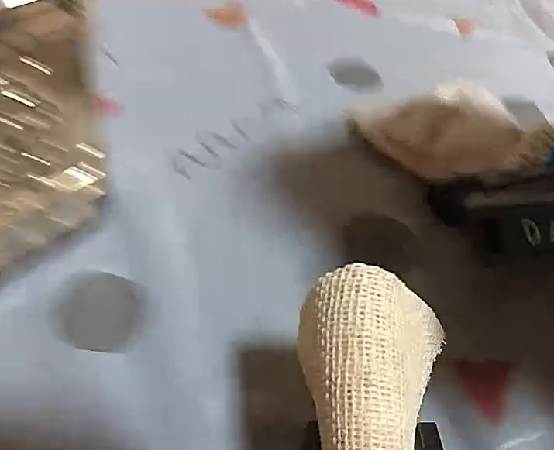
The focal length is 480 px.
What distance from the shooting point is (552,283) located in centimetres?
17.4

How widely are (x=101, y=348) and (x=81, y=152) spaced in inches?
2.47

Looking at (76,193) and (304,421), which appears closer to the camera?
(304,421)

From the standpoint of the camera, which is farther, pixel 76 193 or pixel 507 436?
pixel 76 193

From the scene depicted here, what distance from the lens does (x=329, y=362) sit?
102 millimetres

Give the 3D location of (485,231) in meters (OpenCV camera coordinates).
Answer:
(0.058, 0.001, 0.124)

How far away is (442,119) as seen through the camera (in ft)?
0.632

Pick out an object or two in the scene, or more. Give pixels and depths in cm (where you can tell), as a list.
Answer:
- counter [187, 252]: 16.6 cm
- cream mesh roll [373, 383]

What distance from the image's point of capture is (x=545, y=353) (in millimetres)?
153

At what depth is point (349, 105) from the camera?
0.225m

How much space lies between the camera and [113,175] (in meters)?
0.184

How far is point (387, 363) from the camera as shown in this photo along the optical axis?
10.0cm

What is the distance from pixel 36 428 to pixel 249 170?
0.405ft

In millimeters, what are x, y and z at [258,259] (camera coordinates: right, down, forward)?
(-7, 12, 167)

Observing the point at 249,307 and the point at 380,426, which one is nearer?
the point at 380,426

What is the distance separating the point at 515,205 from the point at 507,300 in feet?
0.230

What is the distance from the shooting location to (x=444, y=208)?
0.586 feet

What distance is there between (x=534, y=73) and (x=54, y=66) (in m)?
0.289
